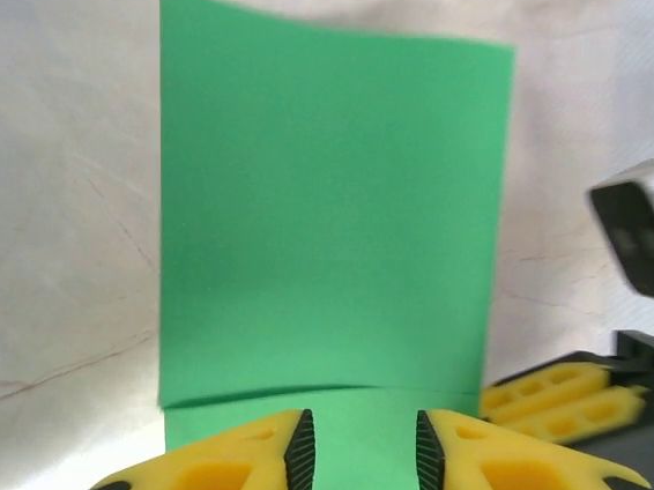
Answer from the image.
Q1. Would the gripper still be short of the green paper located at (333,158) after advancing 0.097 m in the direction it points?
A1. No.

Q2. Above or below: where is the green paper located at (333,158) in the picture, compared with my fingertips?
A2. Above.

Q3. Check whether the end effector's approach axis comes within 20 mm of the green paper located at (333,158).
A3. No.

